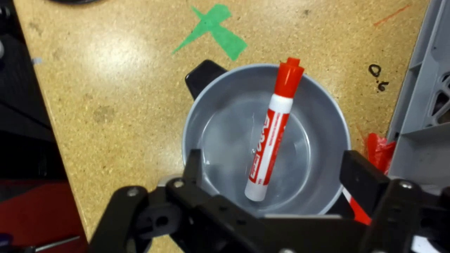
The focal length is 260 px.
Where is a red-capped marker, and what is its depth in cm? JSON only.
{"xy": [274, 129], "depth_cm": 19.5}
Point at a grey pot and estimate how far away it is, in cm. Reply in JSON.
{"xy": [328, 141], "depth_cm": 22.2}
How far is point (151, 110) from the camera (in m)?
0.248
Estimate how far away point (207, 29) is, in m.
0.265
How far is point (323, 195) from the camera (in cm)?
19.9
